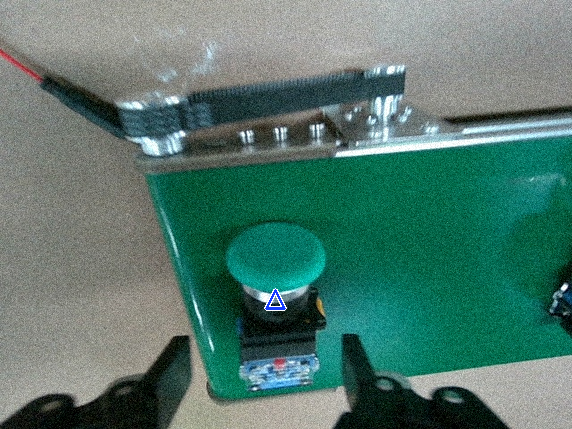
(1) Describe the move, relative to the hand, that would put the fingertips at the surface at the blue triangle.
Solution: right 5 mm; up 28 mm; back 12 mm
